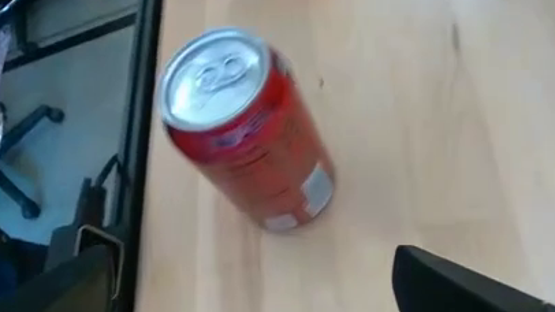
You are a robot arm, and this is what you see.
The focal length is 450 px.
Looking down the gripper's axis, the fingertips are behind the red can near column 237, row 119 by 0.09m.
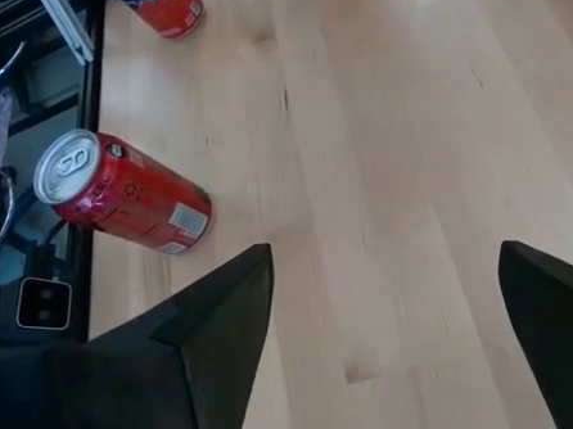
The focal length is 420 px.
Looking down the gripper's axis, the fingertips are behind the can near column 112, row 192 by 0.16m.
